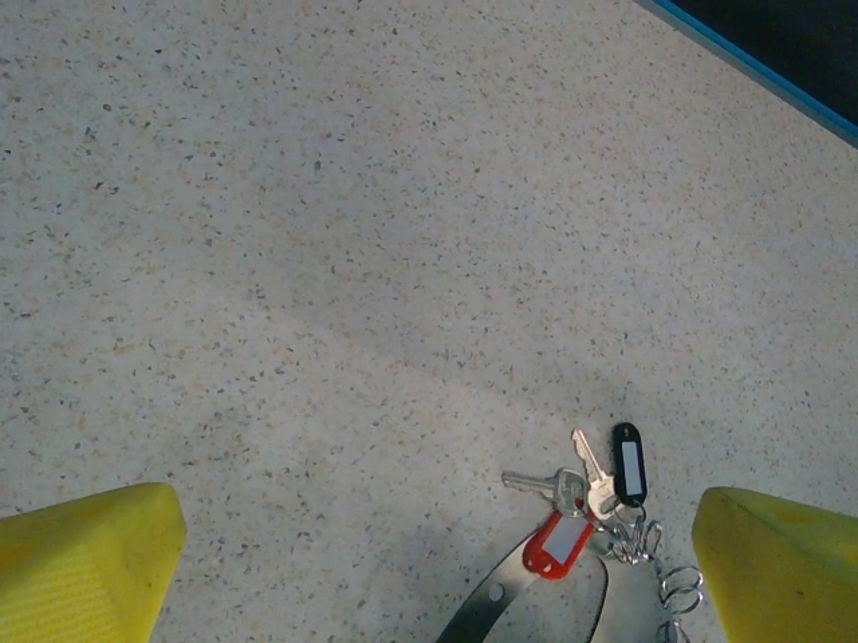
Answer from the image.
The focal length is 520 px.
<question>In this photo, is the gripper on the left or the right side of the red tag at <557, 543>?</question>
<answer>Left</answer>
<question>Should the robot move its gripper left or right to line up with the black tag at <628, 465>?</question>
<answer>Right</answer>
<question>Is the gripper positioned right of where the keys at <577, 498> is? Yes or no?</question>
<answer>No</answer>
